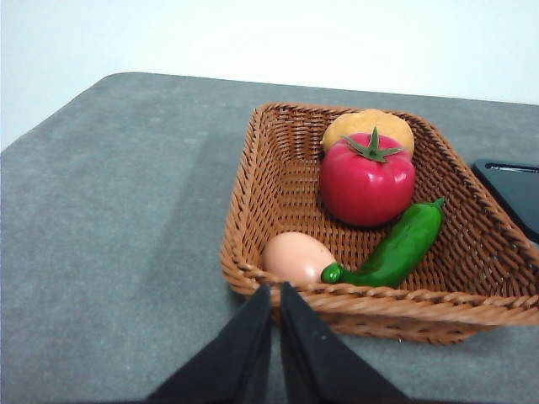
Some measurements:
Input: Estimate the distance between the fingertips and the green pepper at (396, 247).
A. 32cm
B. 18cm
C. 57cm
D. 10cm
Output: B
Input: Estimate the distance between the fingertips and the glossy red tomato at (368, 180).
A. 4cm
B. 9cm
C. 19cm
D. 2cm
Output: C
Input: Estimate the distance between the fingertips and the egg at (296, 258).
A. 23cm
B. 3cm
C. 6cm
D. 12cm
Output: D
Input: Estimate the distance between the fingertips and the brown wicker basket at (253, 203).
A. 16cm
B. 66cm
C. 33cm
D. 8cm
Output: A
